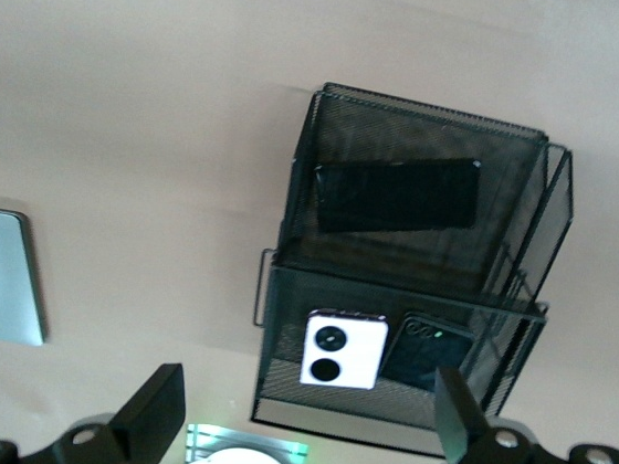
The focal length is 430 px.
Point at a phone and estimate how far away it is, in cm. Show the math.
Position in the image: (429, 341)
Endpoints: (393, 339), (458, 366)
Span in pixels = √((458 − 393)² + (366 − 339)²) = 70 px
Physical span ≈ 7.3 cm
Distance = focal length × physical span ÷ span in pixels = 430 × 7.3 ÷ 70 = 44.8 cm
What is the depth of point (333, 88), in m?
0.449
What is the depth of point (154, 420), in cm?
12.5
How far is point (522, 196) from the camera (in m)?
0.478
